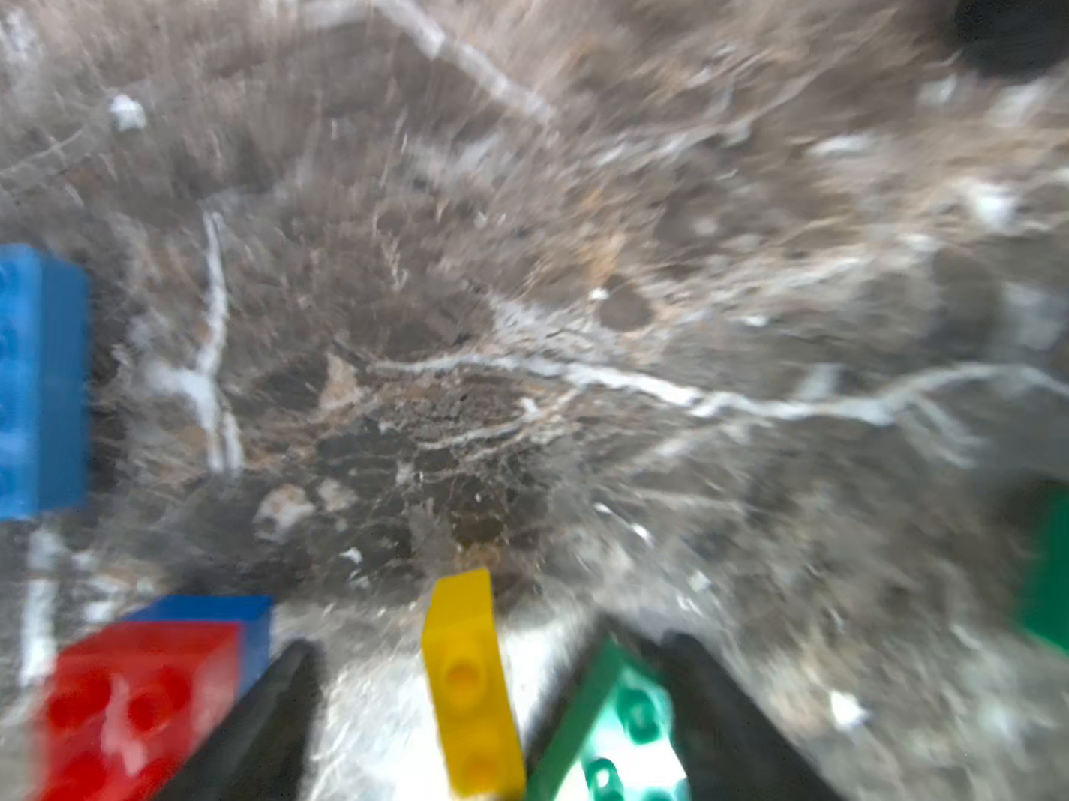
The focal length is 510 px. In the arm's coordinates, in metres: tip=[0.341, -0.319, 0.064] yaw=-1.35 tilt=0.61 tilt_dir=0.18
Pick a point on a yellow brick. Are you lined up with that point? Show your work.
Yellow brick: pixel (469, 685)
Spot straight below the gripper: (483, 639)
Offset right in the picture ~ -0.003 m
Offset up in the picture ~ -0.008 m
Picture right, in the arm's axes = (cos(yaw), sin(yaw)) = (cos(-1.35), sin(-1.35)) = (0.219, -0.976)
Picture up, in the arm's axes = (-sin(yaw), cos(yaw)) = (0.976, 0.219)
Move = offset right * picture right + offset up * picture up = -0.003 * (0.219, -0.976) + (-0.008) * (0.976, 0.219) = (-0.008, 0.001) m
Goal = tip + move = (0.341, -0.319) + (-0.008, 0.001) = (0.333, -0.318) m
Length of the move = sqrt((-0.008)**2 + 0.001**2) = 0.008 m
Lined up (within 0.02 m)? 0.008 < 0.02, so yes
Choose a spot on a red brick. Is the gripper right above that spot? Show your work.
Red brick: pixel (127, 699)
Spot straight below the gripper: (483, 639)
Offset right in the picture ~ -0.072 m
Offset up in the picture ~ -0.010 m
Picture right, in the arm's axes = (cos(yaw), sin(yaw)) = (cos(-1.35), sin(-1.35)) = (0.219, -0.976)
Picture up, in the arm's axes = (-sin(yaw), cos(yaw)) = (0.976, 0.219)
Move = offset right * picture right + offset up * picture up = -0.072 * (0.219, -0.976) + (-0.010) * (0.976, 0.219) = (-0.026, 0.068) m
Goal = tip + move = (0.341, -0.319) + (-0.026, 0.068) = (0.315, -0.251) m
Length of the move = sqrt((-0.026)**2 + 0.068**2) = 0.073 m
Lined up (within 0.02 m)? 0.073 >= 0.02, so no
